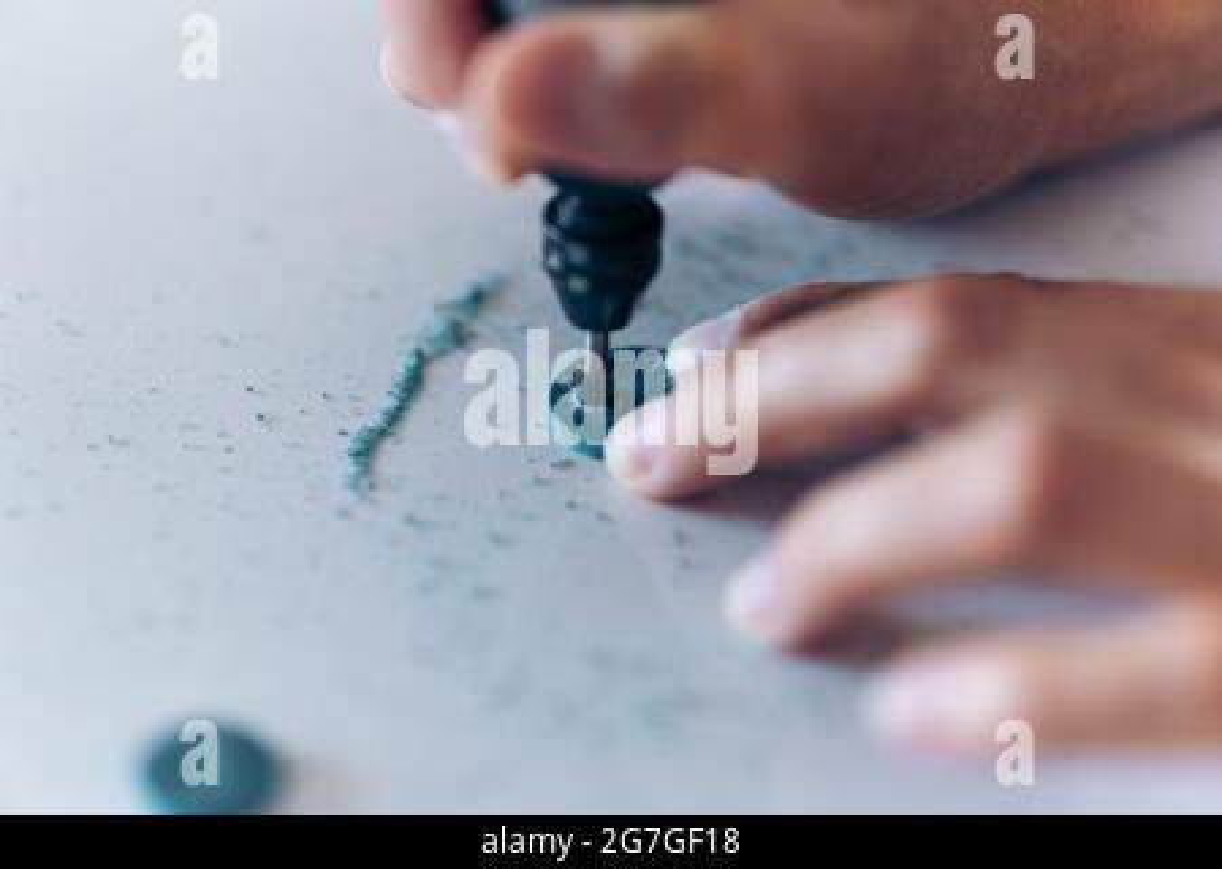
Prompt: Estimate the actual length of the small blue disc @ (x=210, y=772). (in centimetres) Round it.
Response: 2 centimetres

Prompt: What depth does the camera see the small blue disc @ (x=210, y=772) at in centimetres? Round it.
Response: 38 centimetres

